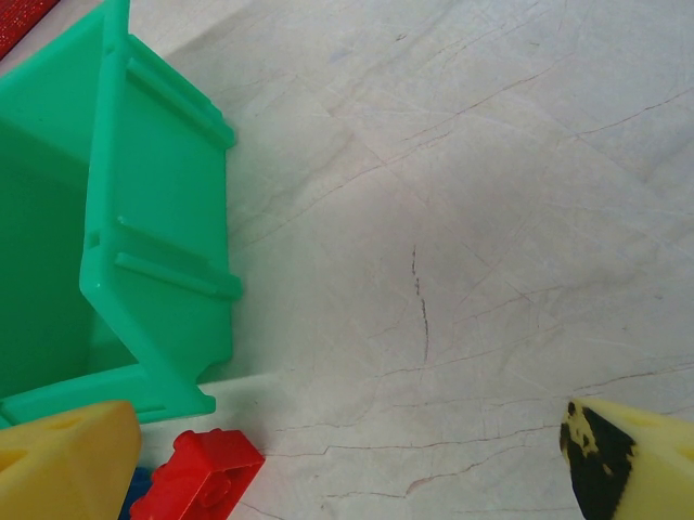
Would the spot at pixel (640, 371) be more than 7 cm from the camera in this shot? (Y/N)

Y

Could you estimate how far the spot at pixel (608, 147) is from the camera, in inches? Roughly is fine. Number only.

6

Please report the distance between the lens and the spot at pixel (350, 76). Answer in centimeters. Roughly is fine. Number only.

22

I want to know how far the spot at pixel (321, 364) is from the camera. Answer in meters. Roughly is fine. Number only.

0.18

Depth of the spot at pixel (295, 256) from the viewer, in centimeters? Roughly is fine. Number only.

20

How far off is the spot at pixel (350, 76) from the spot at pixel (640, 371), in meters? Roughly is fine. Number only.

0.18

